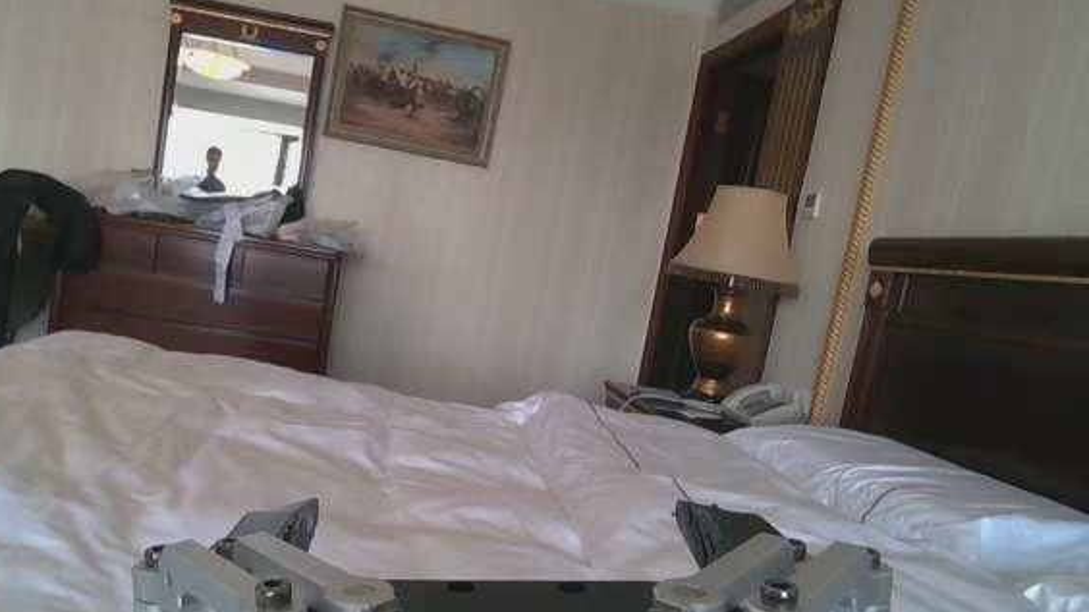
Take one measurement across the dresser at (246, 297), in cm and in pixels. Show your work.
Actual size ≈ 102.7 cm
Opposite edges: (88, 272), (332, 311)
Apparent size = √((332 - 88)² + (311 - 272)²) = 247 px
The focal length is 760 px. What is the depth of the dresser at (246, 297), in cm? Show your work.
Distance = focal length × actual size / apparent size = 760 × 102.7 / 247 = 316.0 cm
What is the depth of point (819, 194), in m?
2.564
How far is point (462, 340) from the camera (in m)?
3.857
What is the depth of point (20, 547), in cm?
72.4
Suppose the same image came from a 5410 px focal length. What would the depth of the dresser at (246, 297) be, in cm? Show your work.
Distance = focal length × actual size / apparent size = 5410 × 102.7 / 247 = 2249.4 cm
